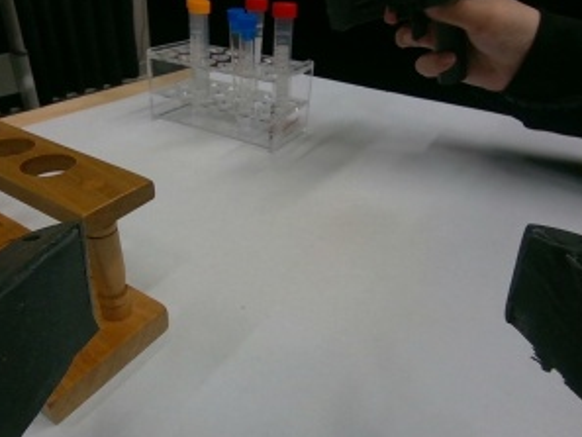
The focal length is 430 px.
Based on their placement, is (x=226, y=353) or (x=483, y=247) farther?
(x=483, y=247)

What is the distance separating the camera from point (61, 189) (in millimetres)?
161

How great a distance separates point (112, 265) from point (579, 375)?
0.17m

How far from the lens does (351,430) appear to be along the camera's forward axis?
7.14 inches

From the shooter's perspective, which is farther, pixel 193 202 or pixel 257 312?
pixel 193 202

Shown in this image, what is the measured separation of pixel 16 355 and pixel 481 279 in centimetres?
27.0

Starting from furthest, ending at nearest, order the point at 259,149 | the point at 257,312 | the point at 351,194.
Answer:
1. the point at 259,149
2. the point at 351,194
3. the point at 257,312

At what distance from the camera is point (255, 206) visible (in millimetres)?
328

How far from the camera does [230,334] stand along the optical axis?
0.719ft

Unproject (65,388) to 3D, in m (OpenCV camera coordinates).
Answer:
(-0.092, 0.070, 0.166)

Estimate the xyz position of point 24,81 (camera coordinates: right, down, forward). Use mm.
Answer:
(-1039, -535, 1579)

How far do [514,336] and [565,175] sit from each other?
10.02 inches

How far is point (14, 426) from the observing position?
0.06 metres

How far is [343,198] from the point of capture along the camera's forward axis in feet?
1.15

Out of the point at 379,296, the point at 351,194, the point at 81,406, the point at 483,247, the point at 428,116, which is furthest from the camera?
the point at 428,116

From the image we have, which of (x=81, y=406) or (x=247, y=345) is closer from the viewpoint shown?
(x=81, y=406)

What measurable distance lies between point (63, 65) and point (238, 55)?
89.54 inches

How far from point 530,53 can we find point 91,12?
2490mm

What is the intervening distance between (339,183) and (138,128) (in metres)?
0.23

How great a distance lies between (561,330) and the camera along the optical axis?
0.262 feet

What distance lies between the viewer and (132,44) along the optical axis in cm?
255.0

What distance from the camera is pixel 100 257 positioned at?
0.17 meters

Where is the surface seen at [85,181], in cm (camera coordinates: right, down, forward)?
(-8.4, -1.5, 16.8)
